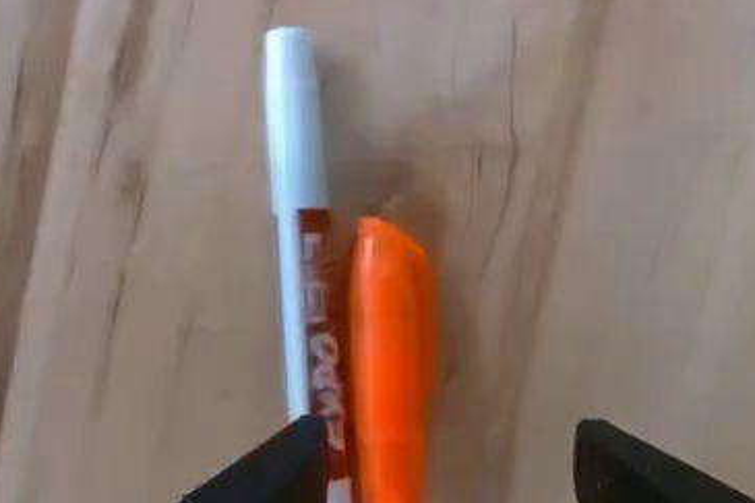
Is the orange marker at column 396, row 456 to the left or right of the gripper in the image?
Left.
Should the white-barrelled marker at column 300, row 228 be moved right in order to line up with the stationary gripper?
Yes.
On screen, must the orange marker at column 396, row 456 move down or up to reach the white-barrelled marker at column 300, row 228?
Up.
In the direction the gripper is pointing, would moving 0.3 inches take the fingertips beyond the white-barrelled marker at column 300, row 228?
No.
